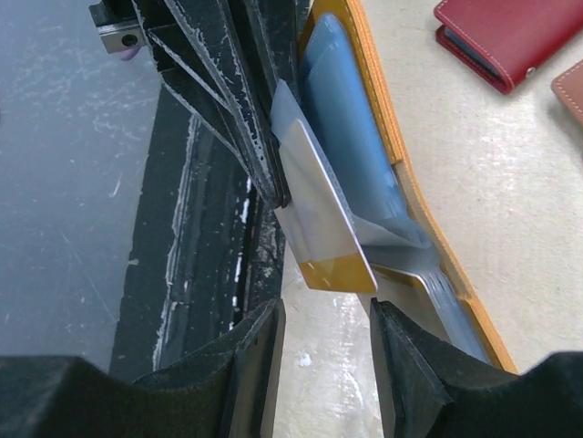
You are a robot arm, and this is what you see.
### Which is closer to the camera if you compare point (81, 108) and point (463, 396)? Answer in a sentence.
That's point (463, 396).

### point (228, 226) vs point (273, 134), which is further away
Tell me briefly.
Farther: point (228, 226)

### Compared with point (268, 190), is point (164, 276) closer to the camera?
Nope.

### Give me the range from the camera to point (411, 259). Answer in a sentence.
The depth is 0.110 metres.

